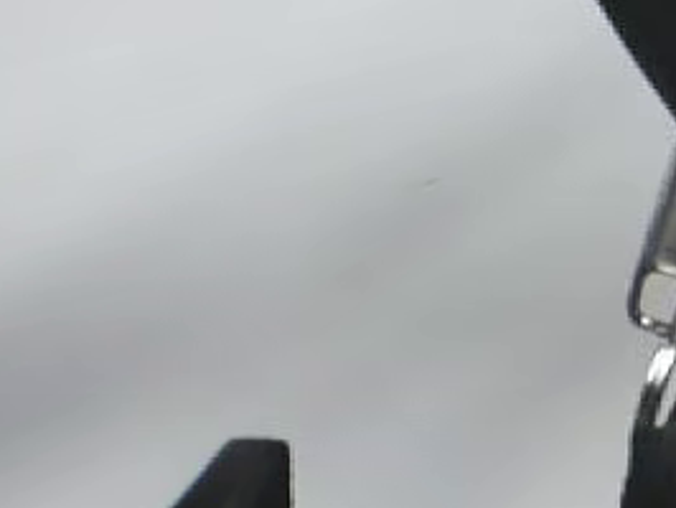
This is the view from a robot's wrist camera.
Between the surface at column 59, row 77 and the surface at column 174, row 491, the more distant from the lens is the surface at column 59, row 77.
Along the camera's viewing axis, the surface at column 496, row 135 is 0.400 m out.
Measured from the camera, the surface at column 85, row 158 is 0.438 m away.
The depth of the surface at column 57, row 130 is 0.447 m.
